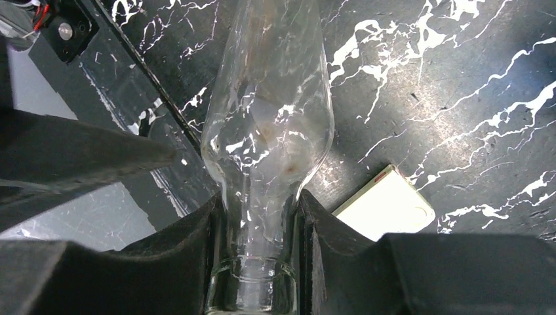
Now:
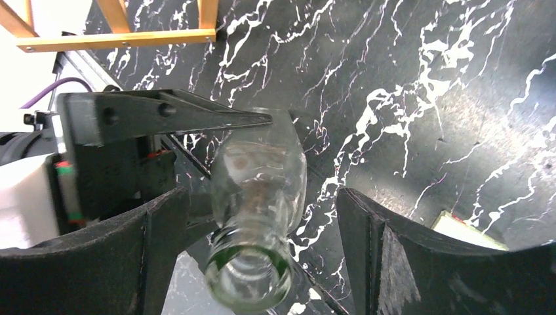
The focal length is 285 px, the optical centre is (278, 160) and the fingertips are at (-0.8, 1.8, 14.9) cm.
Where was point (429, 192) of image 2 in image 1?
[384, 144]
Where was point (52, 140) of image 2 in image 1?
out of view
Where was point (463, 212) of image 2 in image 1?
[406, 170]
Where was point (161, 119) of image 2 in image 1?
out of view
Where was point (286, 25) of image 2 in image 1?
out of view
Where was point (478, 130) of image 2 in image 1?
[450, 96]
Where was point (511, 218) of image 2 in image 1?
[444, 183]
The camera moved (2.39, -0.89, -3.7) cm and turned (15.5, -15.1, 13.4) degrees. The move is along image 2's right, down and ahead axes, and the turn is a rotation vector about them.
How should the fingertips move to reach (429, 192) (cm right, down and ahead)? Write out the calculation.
Same point in image 1: (384, 144)
Lens distortion: small
Corrected for the turn = (384, 144) rotated by (-15.5, 15.1, -13.4) degrees = (484, 187)
Shift in x = 484 − 429 = 55 px
Pixels from centre = 484 − 278 = 206 px
Depth = (focal length × move right − pixels from centre × move ahead) ÷ shift = (285 × 2.39 − 206 × (-3.7)) ÷ 55 = (681.15 − (-762.2)) ÷ 55 = 1443.35 ÷ 55 = 26.2 cm
Right of the camera = (x − centre x) × depth ÷ focal length = (429 − 278) × 26.2 ÷ 285 = 13.9 cm
Down from the camera = (y − centre y) × depth ÷ focal length = (192 − 160) × 26.2 ÷ 285 = 2.9 cm
Offset = (right, down, depth) − fingertips = (13.9, 2.9, 26.2) − (-0.8, 1.8, 14.9) = (14.7, 1.1, 11.3) cm
Is that point where the fingertips would close? no
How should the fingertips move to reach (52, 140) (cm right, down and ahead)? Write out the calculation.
Same point in image 1: out of view, so can't triangulate
Estimated depth ≈ 16.5 cm
Right of the camera ≈ -13.3 cm
Down from the camera ≈ -1.2 cm
Offset = (right, down, depth) − fingertips = (-13.3, -1.2, 16.5) − (-0.8, 1.8, 14.9) = (-12.5, -3.0, 1.6) cm
Is that point where the fingertips would close? no
